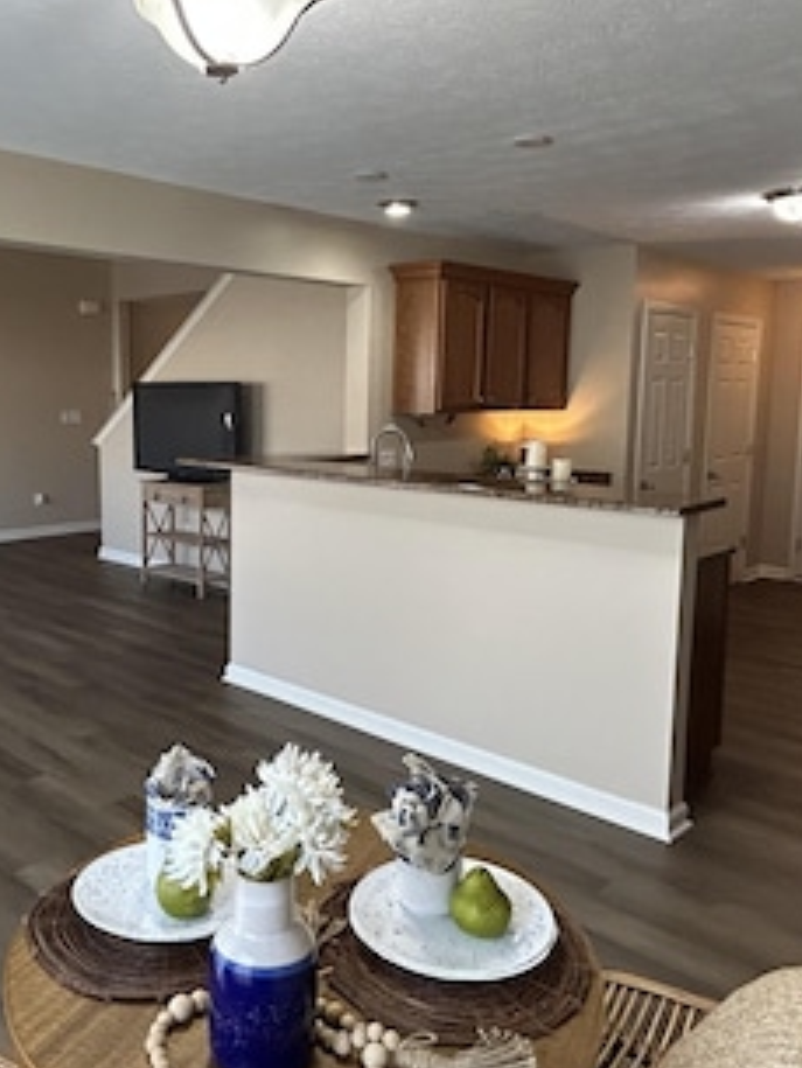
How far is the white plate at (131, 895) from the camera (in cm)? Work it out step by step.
Endpoints: (71, 902), (216, 902)
True size ~ 23.2 cm
Size in pixels = 216 - 71 = 145 px
Focal length ~ 920 px
Depth = focal length * true size / size in pixels = 920 * 23.2 / 145 = 147.2 cm
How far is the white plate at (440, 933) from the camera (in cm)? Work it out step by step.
Endpoints: (349, 919), (557, 920)
True size ~ 31.7 cm
Size in pixels = sqrt((557 - 349)**2 + (920 - 919)**2) = 208 px
Depth = focal length * true size / size in pixels = 920 * 31.7 / 208 = 140.2 cm
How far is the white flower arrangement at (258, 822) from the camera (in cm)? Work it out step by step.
Endpoints: (177, 825), (354, 824)
True size ~ 21.7 cm
Size in pixels = sqrt((354 - 177)**2 + (825 - 824)**2) = 177 px
Depth = focal length * true size / size in pixels = 920 * 21.7 / 177 = 112.8 cm
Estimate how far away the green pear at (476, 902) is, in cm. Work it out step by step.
Endpoints: (479, 864), (478, 939)
True size ~ 11.3 cm
Size in pixels = sqrt((479 - 478)**2 + (939 - 864)**2) = 75 px
Depth = focal length * true size / size in pixels = 920 * 11.3 / 75 = 138.6 cm
